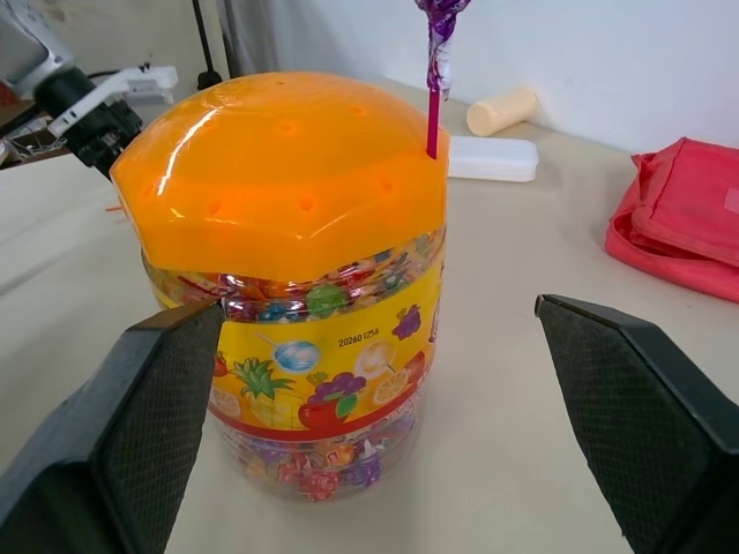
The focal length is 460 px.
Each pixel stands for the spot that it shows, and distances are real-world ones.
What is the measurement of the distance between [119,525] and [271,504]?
23.1cm

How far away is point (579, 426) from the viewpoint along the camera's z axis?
0.277 ft

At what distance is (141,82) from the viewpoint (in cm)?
38.6

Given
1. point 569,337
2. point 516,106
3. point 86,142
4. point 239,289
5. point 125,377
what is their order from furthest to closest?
point 516,106 → point 86,142 → point 239,289 → point 569,337 → point 125,377

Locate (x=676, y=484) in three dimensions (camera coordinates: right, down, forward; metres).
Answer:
(0.043, 0.028, 0.060)

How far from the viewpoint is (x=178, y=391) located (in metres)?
0.07

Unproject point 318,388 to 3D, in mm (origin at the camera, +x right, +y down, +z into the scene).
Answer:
(-17, 45, 180)

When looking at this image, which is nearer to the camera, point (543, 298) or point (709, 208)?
point (543, 298)

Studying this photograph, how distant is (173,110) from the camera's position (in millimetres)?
182

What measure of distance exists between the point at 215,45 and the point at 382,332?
1.18 meters

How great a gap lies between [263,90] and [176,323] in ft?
0.43

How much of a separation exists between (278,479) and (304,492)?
0.02 m

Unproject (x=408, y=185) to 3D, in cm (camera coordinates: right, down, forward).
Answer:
(1.7, -3.2, 15.9)

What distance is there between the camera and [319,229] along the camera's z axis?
5.68 inches

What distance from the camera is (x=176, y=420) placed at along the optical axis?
0.239 ft

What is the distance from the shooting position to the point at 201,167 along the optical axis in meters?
0.15

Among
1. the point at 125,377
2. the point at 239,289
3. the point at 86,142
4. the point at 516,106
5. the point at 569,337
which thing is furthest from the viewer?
the point at 516,106

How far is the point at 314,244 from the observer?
145 millimetres

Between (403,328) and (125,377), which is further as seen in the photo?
(403,328)

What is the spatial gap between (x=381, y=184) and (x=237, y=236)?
0.166 ft

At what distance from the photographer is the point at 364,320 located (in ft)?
0.56

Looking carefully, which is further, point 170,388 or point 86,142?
point 86,142
